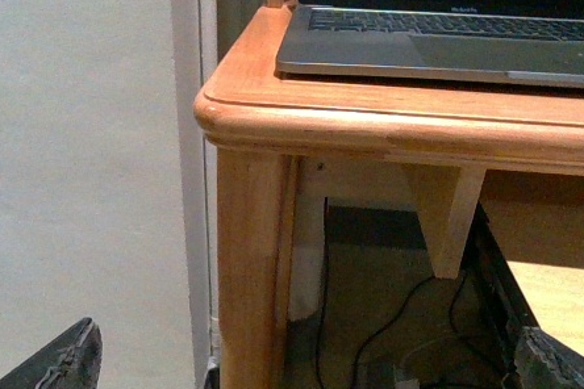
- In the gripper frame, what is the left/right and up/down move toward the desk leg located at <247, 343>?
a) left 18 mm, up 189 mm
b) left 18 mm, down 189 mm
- b) left 18 mm, down 189 mm
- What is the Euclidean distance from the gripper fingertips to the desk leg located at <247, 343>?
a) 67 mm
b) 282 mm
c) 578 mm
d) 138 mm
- b) 282 mm
